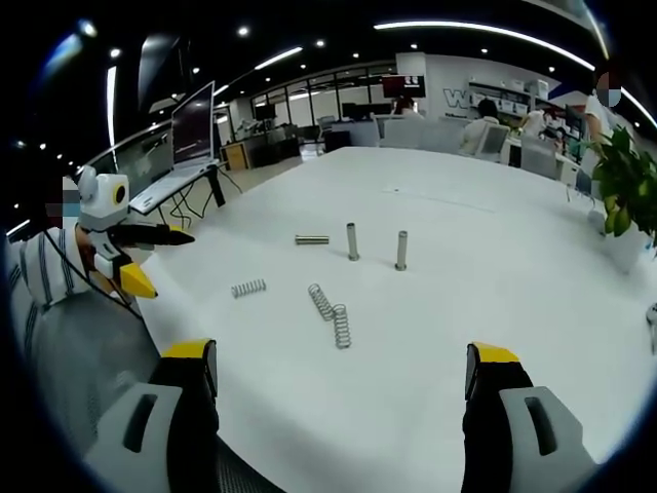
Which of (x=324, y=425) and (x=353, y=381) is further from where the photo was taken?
(x=353, y=381)

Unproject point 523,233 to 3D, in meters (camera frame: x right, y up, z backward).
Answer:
(0.381, 0.036, -0.325)

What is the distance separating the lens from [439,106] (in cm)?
451.4

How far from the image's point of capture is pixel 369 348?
20.7 centimetres

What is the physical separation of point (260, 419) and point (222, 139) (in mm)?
6371

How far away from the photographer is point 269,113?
4284 millimetres

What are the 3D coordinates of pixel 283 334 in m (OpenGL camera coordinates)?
(-0.062, -0.096, -0.233)

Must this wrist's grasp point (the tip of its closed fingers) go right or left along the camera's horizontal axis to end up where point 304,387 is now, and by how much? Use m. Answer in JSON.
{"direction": "left", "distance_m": 0.036}

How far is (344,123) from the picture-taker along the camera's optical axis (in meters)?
4.311

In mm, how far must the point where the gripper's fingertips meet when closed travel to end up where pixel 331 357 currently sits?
92

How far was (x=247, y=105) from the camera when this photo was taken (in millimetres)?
4827

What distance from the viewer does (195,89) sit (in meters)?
0.420

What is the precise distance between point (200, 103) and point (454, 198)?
0.742 metres

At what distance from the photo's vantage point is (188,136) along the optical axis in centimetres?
50.7

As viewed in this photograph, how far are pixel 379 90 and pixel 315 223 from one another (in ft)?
18.817

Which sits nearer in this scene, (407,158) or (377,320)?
(377,320)

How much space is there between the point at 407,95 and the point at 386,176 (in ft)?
10.102

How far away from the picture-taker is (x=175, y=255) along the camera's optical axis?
414 millimetres

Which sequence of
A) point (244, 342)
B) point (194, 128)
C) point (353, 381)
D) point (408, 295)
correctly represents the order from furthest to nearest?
1. point (194, 128)
2. point (408, 295)
3. point (244, 342)
4. point (353, 381)

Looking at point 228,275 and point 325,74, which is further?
point 325,74

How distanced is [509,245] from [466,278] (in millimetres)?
146

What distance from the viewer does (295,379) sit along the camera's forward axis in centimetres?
18.6

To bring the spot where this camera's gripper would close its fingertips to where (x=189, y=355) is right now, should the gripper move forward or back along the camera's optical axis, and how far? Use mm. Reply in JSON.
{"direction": "back", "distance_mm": 71}

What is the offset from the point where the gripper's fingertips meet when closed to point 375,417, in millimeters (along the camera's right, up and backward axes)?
(29, -83, -22)

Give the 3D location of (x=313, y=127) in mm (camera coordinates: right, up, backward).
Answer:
(-595, 3092, -4821)

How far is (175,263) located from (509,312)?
1.995ft

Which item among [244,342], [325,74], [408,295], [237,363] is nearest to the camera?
[237,363]
